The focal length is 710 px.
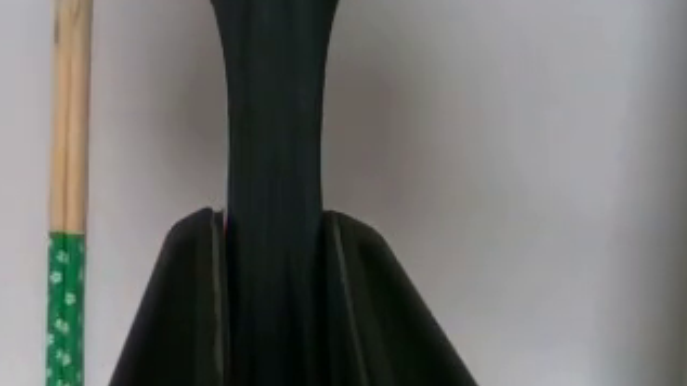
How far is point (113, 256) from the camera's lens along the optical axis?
262mm

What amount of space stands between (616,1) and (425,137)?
80mm

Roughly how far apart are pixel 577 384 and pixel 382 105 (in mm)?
119

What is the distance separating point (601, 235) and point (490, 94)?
62 millimetres

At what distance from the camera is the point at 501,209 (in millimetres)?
266

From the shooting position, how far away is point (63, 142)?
265mm

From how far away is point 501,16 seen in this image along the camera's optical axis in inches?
10.79

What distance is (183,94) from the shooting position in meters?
0.270

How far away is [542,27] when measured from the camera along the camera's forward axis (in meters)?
0.274

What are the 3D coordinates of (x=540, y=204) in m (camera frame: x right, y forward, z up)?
(0.067, 0.266, -0.005)

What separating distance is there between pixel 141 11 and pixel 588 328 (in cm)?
19.9

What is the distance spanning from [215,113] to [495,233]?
111mm

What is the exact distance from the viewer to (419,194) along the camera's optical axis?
0.266 meters

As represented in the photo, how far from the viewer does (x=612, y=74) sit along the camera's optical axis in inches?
10.68

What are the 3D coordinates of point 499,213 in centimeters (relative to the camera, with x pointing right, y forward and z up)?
(5.4, 26.6, -0.8)

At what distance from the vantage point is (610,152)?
26.8 cm

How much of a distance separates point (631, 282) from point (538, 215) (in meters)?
0.038

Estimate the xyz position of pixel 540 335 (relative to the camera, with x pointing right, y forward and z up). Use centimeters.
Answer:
(6.7, 25.9, -5.0)
